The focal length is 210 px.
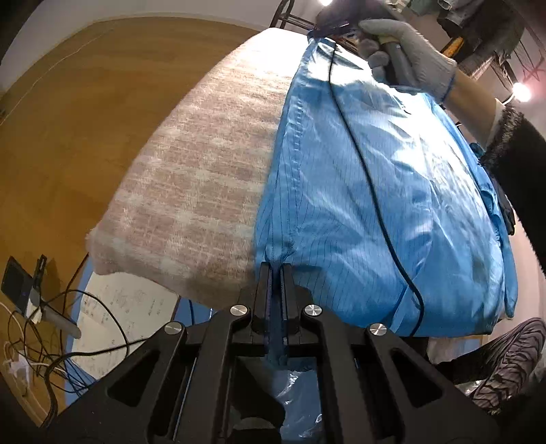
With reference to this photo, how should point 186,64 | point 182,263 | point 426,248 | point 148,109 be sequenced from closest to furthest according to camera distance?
point 182,263 → point 426,248 → point 148,109 → point 186,64

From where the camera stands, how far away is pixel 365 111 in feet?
0.812

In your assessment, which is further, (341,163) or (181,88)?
(181,88)

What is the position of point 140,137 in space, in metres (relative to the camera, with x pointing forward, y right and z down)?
(0.523, -0.409, -0.246)

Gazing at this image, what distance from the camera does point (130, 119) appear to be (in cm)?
53.3

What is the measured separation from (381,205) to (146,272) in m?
0.211

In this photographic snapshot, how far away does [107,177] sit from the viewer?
0.440 meters

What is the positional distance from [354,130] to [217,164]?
0.162m

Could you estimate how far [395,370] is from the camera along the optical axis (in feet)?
0.140

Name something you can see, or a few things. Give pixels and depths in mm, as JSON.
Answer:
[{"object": "beige checked blanket", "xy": [205, 191], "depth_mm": 157}, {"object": "large blue garment", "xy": [375, 191], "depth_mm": 187}]

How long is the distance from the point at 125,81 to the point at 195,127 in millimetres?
841

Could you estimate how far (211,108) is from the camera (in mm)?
198

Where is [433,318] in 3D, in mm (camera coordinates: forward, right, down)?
(151, 168, 106)

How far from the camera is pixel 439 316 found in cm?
15.1

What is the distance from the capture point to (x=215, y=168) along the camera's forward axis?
0.168m

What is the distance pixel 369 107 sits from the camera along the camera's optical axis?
0.844 ft

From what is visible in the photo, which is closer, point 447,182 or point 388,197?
point 388,197

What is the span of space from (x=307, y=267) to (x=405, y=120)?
32.9 centimetres
